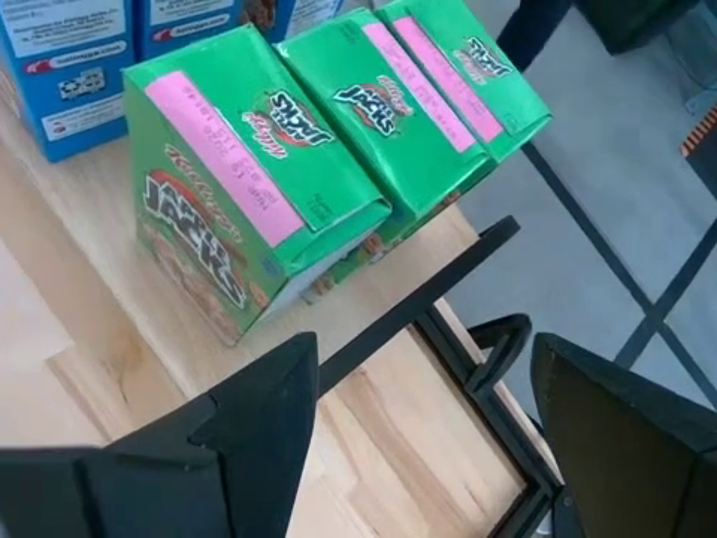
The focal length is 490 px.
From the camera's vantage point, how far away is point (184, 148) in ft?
0.441

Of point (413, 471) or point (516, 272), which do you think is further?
point (516, 272)

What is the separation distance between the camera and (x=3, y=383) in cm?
32.3

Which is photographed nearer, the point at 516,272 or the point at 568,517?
the point at 568,517

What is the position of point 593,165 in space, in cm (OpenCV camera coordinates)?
(98.0, -43.2, 197.2)

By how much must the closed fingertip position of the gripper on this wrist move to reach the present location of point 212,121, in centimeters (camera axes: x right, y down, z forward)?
(-5.5, -5.9, 2.4)

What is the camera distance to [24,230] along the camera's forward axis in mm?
355

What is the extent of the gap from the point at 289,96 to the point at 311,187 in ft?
0.097

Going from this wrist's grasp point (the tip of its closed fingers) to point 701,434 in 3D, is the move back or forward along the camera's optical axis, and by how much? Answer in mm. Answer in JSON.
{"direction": "back", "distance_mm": 48}

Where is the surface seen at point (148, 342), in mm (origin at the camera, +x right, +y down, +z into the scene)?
(-97, 34, 228)

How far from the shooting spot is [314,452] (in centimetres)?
38.6

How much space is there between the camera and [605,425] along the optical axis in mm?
74

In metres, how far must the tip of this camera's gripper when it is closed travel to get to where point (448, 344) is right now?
0.345

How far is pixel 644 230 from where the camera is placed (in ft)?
6.454

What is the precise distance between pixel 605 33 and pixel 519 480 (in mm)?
2476

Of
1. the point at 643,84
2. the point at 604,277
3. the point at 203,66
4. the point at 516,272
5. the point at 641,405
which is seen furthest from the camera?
the point at 643,84

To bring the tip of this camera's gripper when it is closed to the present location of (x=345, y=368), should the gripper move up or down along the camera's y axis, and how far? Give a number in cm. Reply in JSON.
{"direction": "down", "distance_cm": 2.6}

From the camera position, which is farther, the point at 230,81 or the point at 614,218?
the point at 614,218

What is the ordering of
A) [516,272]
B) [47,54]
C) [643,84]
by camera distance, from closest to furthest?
[47,54], [516,272], [643,84]

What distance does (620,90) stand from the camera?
7.250ft

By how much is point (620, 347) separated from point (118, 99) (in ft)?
6.139

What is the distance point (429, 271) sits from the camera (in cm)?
29.3

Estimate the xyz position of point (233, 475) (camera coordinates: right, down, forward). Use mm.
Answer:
(-16, 26, 62)

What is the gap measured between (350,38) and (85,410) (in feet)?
0.999

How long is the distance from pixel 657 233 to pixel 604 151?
16.44 inches

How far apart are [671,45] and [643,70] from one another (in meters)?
0.377

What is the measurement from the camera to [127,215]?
240mm
